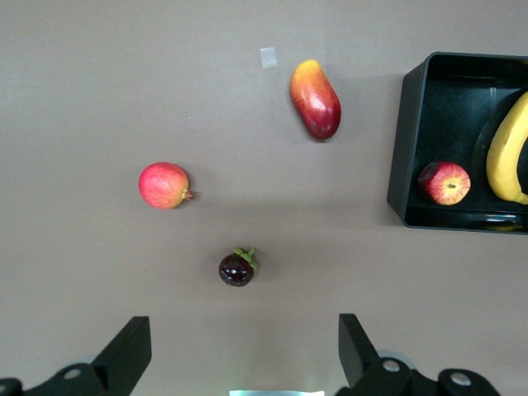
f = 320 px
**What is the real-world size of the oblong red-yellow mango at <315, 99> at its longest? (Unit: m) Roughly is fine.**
Roughly 0.12 m.

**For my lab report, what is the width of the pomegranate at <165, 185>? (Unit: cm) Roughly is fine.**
Probably around 8 cm.

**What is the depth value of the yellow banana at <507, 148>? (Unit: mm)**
500 mm from the camera.

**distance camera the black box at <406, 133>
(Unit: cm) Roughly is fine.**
48 cm, roughly.

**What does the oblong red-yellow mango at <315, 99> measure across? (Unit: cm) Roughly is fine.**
I'd put it at 6 cm.

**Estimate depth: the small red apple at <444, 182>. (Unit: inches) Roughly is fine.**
The depth is 19 in.

